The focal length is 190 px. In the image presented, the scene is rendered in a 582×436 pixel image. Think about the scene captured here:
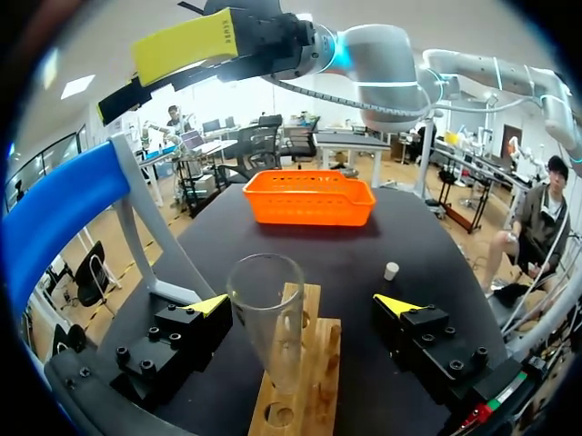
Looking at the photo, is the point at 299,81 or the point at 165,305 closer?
the point at 165,305

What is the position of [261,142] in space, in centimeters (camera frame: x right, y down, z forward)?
(-41.8, -91.6, 190.2)

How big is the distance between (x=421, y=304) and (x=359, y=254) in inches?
6.06

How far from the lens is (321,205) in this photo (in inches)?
15.87

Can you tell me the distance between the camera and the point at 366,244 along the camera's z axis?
1.249 feet

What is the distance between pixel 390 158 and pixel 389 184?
2.430m

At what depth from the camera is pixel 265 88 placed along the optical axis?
4.099 m

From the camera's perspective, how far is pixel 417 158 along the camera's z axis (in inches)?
150.96

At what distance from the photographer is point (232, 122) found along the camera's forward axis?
4.493 meters

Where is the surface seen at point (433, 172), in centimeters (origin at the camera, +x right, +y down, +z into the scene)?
(309.8, -129.2, 360.1)

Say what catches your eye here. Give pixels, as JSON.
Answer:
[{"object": "test tube", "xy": [265, 313]}]

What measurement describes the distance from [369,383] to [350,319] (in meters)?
0.101

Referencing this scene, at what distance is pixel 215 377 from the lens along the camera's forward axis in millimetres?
169

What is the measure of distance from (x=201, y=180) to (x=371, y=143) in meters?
2.058

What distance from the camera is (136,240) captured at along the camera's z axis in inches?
8.34

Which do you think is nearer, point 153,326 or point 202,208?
point 153,326

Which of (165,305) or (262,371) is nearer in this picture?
(262,371)

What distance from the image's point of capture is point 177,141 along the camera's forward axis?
2.045 meters
